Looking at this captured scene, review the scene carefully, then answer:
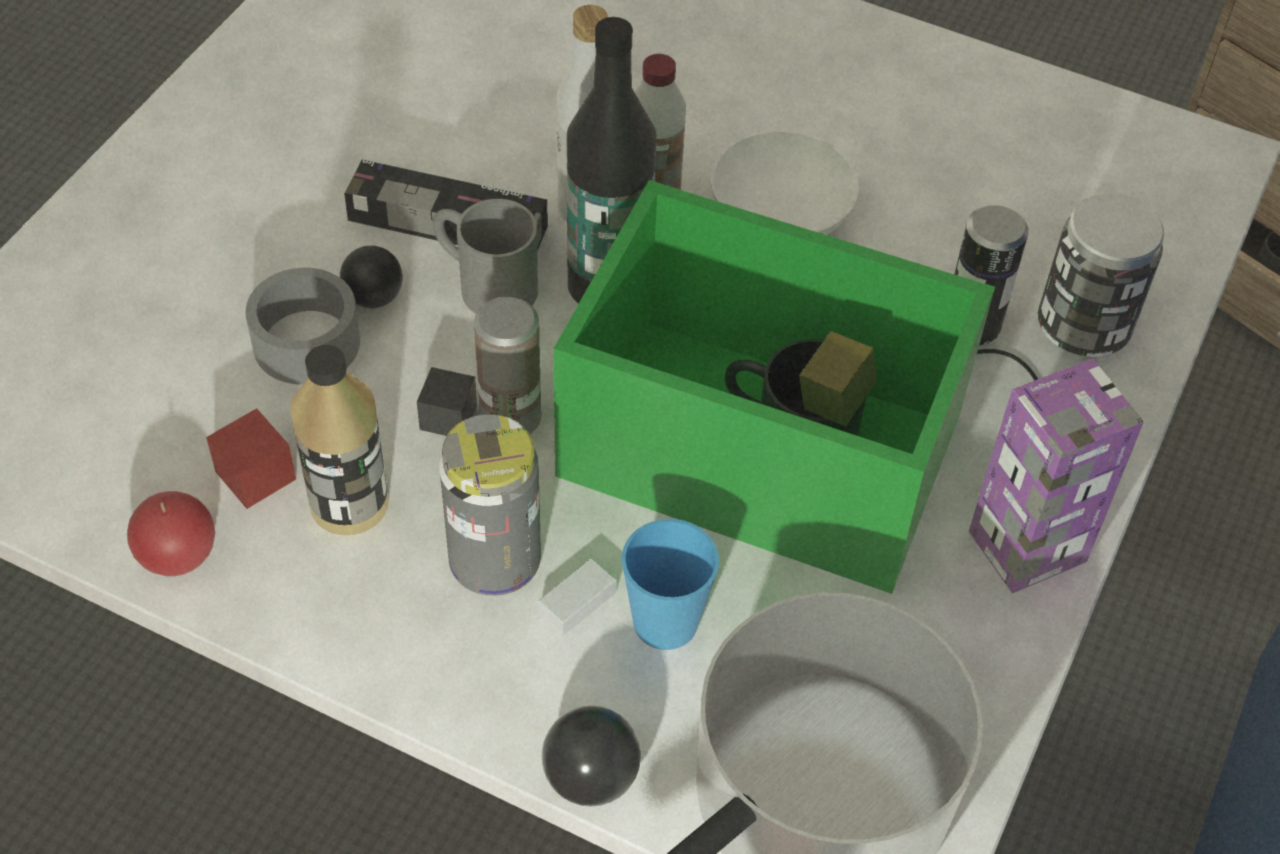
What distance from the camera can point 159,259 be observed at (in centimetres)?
169.2

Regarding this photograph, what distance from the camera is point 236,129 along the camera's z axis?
179.9 centimetres

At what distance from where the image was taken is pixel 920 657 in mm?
1368

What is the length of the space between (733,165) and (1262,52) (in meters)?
1.161

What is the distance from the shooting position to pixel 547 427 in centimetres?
158.7

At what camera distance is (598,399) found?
4.749ft

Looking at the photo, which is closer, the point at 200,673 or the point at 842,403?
the point at 842,403

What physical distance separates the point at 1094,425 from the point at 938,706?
0.241m

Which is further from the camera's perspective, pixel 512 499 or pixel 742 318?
pixel 742 318

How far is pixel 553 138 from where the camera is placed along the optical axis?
180.4cm

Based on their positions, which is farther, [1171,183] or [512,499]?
[1171,183]

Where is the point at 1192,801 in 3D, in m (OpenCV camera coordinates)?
(0.701, 0.475, 2.320)

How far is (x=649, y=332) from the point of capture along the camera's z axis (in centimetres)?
165.2

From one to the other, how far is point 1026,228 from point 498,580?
1.777 feet

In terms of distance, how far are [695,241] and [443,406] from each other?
25.5 cm

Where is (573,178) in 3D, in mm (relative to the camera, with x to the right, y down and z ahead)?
(-56, -211, 1554)

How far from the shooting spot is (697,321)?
162.9 cm
